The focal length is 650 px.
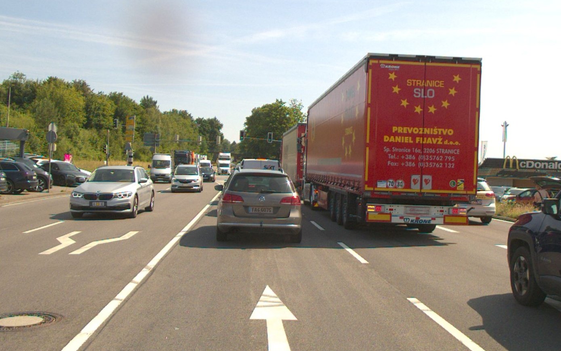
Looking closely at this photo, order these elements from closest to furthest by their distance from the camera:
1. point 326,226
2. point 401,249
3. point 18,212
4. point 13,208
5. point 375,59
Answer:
point 401,249, point 375,59, point 326,226, point 18,212, point 13,208

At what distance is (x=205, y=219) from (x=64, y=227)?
4131 mm

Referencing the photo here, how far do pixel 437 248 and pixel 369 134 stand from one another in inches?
112

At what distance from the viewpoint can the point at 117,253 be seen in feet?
36.9

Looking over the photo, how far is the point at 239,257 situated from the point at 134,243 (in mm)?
2819

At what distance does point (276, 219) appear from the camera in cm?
1267

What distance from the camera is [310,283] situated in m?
8.66

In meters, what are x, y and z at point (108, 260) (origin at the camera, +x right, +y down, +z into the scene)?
(-2.78, 1.30, 10.58)

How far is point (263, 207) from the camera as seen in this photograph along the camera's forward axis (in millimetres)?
12824

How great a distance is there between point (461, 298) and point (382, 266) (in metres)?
2.75

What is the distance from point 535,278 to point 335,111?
12748 millimetres

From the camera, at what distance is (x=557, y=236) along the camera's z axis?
7.01 metres

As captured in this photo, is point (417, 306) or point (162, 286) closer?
point (417, 306)

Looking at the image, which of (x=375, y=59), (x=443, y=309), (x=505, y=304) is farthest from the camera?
(x=375, y=59)

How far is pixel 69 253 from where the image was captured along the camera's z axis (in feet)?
36.9

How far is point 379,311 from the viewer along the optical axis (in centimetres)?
707

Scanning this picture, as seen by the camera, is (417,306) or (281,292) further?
(281,292)

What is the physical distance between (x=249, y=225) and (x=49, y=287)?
16.6ft

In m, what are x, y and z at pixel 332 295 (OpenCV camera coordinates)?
(0.62, 1.37, 7.85)

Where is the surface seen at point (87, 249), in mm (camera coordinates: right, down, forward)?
(-3515, 1278, 11925)

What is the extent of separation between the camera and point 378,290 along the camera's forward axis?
831 cm

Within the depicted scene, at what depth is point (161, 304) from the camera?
7173 millimetres

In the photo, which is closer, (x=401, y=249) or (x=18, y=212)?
(x=401, y=249)
